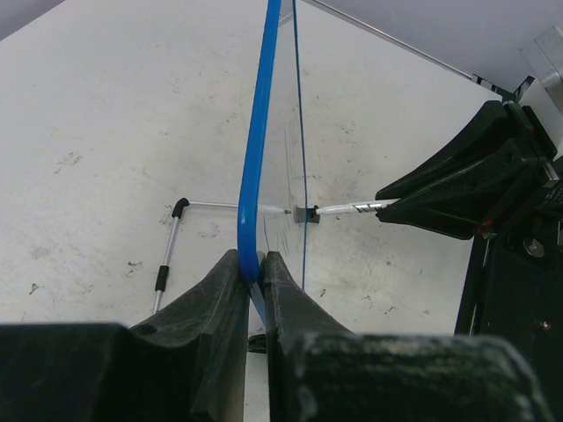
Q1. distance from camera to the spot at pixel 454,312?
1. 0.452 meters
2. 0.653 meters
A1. 1

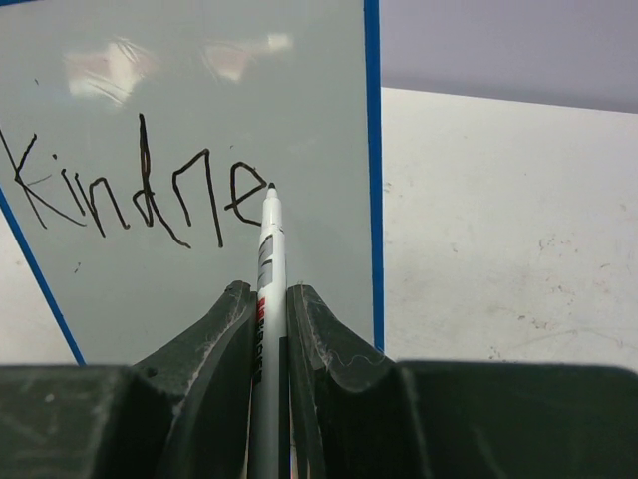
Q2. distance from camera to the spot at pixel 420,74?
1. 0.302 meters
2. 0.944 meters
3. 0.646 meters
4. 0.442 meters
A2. 3

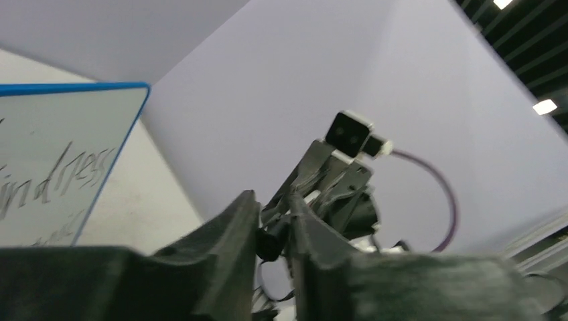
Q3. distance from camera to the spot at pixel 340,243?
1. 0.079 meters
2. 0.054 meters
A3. 1

